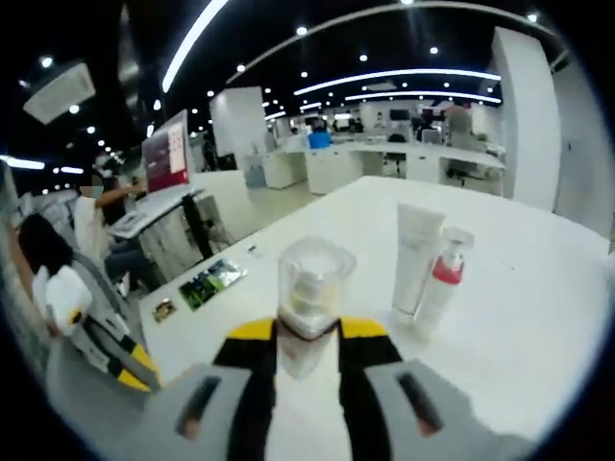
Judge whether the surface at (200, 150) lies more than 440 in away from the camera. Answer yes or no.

No.

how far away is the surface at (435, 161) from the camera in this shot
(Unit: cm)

Roughly 173.1 cm from the viewpoint.

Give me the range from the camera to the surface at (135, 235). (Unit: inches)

The depth is 13.4 in.

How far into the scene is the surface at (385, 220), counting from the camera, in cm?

It's roughly 56.9 cm from the lens.

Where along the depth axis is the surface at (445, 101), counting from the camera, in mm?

Roughly 3728 mm.

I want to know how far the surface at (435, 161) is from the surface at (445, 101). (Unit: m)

Straight line: 4.232 m.

